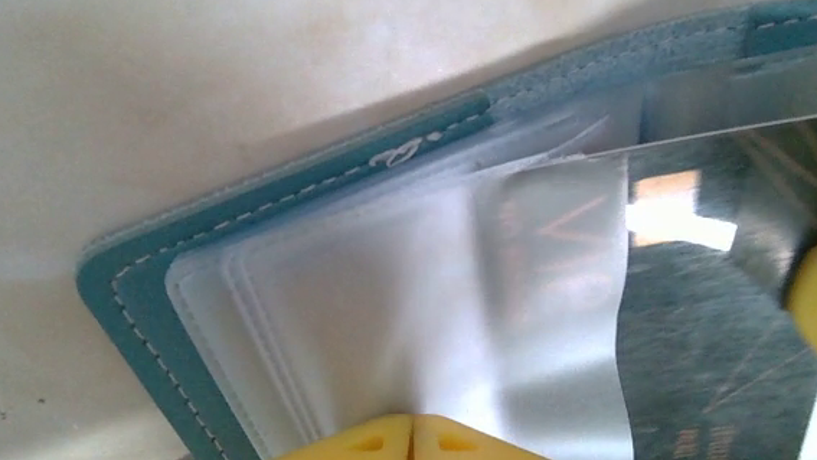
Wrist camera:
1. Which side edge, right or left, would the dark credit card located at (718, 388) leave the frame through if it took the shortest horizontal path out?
right
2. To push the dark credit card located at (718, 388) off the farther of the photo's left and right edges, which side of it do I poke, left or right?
right
